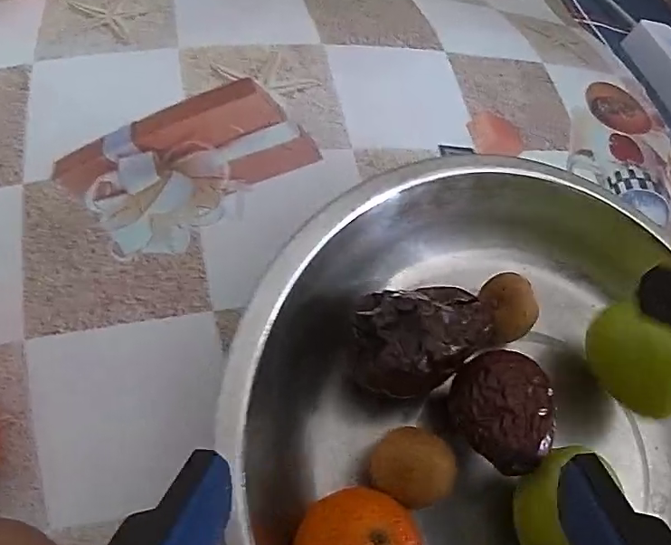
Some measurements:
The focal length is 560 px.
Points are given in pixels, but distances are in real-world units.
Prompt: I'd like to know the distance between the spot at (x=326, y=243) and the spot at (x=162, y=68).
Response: 121 mm

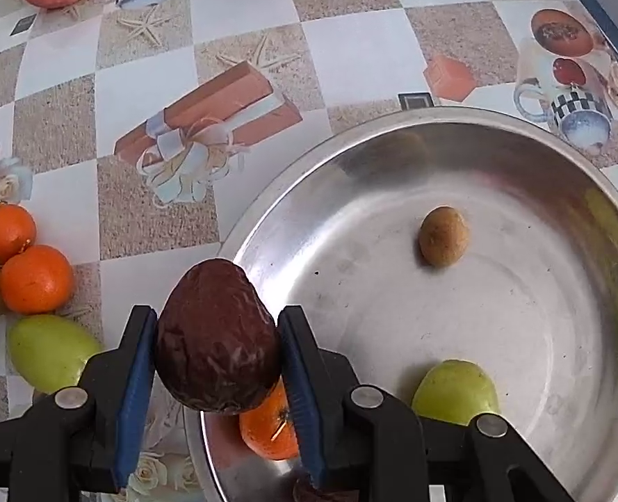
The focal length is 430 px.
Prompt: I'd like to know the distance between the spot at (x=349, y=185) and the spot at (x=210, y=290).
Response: 112 mm

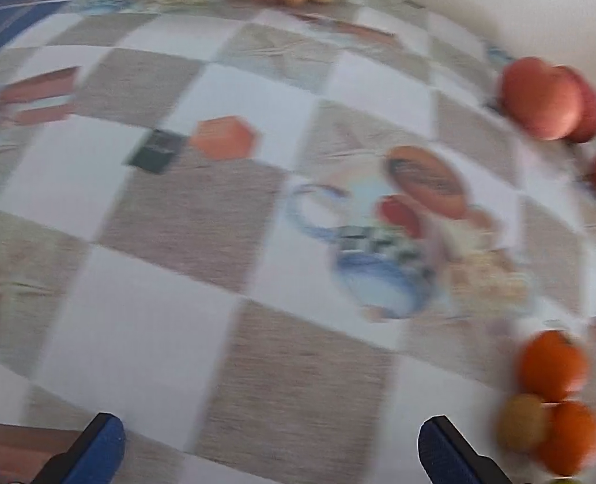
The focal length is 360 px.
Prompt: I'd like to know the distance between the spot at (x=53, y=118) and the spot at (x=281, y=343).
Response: 170 mm

